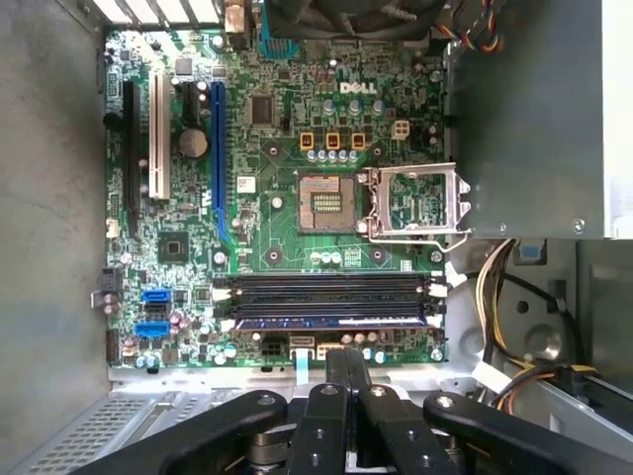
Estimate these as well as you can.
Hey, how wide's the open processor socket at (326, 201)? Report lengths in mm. 40 millimeters
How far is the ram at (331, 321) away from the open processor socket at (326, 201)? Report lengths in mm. 85 millimeters
